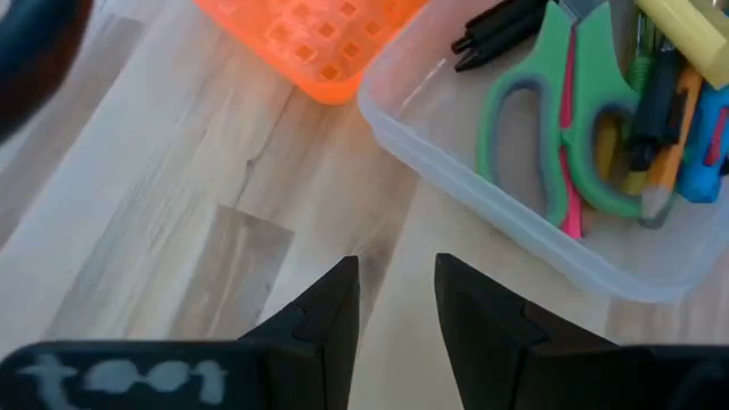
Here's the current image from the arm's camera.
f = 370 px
If the camera panned left, would the orange pencil at (664,169)'s distance from the centre of the view grow?
yes

Reading the photo left to right like a line of English text, do you come to the yellow marker at (691,23) after or before the photo's centre?
after

